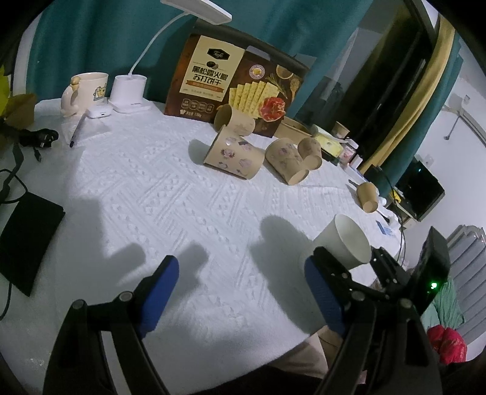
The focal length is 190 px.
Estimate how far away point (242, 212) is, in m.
0.268
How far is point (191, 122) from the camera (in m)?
0.408
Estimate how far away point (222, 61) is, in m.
0.327
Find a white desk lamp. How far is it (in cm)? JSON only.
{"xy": [127, 99], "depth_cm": 32.8}
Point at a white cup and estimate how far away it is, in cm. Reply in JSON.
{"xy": [341, 238], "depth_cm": 19.6}
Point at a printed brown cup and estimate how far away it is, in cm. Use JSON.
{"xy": [231, 154], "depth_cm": 27.7}
